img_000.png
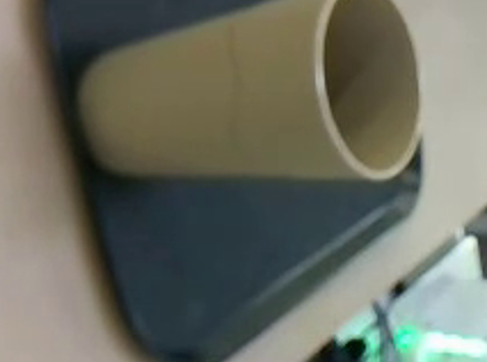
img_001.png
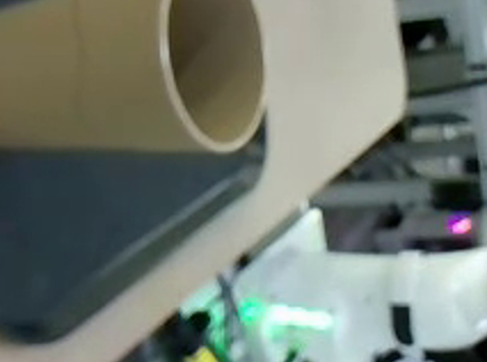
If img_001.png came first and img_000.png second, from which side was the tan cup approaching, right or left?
left
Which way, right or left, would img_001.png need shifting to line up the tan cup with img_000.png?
right
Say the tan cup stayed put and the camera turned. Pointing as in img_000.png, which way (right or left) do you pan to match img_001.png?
right
